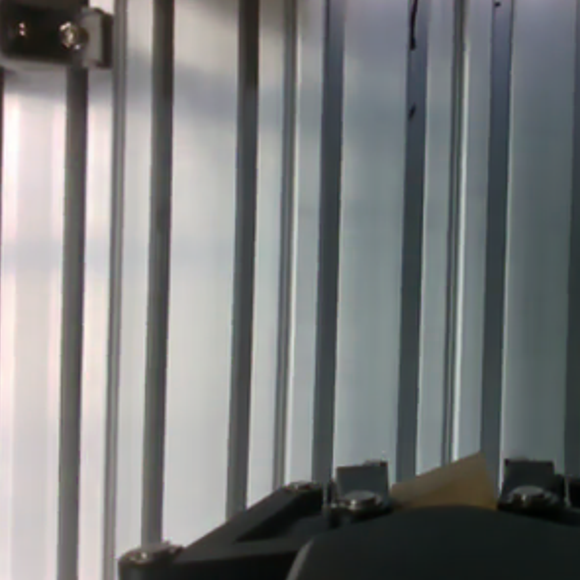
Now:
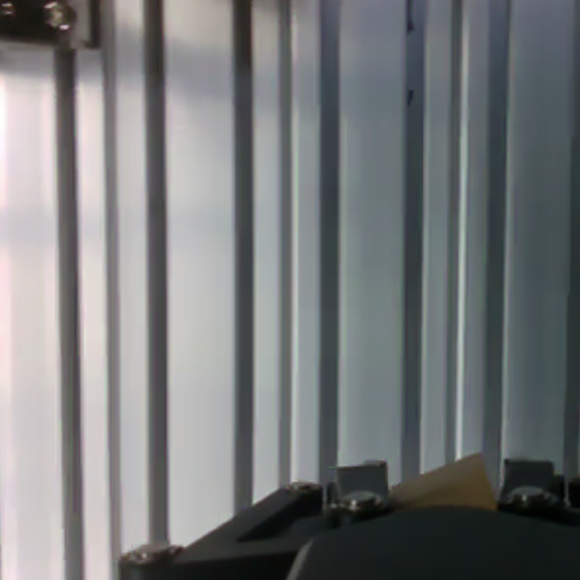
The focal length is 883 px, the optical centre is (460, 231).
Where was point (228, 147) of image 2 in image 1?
[233, 164]
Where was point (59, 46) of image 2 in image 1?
[72, 65]
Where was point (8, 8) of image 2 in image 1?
[22, 29]
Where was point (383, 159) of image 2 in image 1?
[384, 175]
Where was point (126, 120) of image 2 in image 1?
[135, 138]
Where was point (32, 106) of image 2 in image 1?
[45, 125]
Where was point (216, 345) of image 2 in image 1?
[219, 360]
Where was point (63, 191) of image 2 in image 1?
[74, 206]
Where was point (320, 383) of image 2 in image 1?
[321, 399]
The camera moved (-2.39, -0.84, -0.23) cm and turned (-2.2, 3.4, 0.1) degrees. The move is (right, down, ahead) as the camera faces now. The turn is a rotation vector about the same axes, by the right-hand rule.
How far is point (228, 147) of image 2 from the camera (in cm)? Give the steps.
Same point in image 1: (233, 164)
Lens distortion: small
Without the rotation = (233, 164) rotated by (2.2, -3.4, -0.1) degrees = (175, 129)
Shift in x = 175 − 228 = -53 px
Pixels from centre = 175 − 460 = -285 px
Depth = (focal length × move right − pixels from centre × move ahead) ÷ shift = (883 × (-2.39) − (-285) × (-0.23)) ÷ (-53) = (-2110.37 − 65.55) ÷ (-53) = -2175.92 ÷ (-53) = 41.1 cm
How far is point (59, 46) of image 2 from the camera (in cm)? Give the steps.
Same point in image 1: (72, 65)
Lens distortion: small
Without the rotation = (72, 65) rotated by (2.2, -3.4, -0.1) degrees = (4, 25)
Shift in x = 4 − 59 = -55 px
Pixels from centre = 4 − 460 = -456 px
Depth = (focal length × move right − pixels from centre × move ahead) ÷ shift = (883 × (-2.39) − (-456) × (-0.23)) ÷ (-55) = (-2110.37 − 104.88) ÷ (-55) = -2215.25 ÷ (-55) = 40.3 cm
